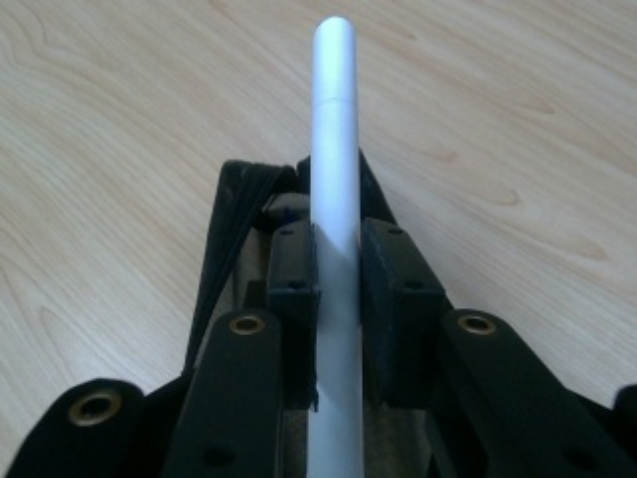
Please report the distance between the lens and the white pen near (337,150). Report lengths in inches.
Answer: 4.6 in
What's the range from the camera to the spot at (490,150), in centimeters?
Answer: 25.7 cm
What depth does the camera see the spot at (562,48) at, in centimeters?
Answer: 28.2 cm
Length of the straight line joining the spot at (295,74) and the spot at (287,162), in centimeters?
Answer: 6.7 cm
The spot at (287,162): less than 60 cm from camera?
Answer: yes
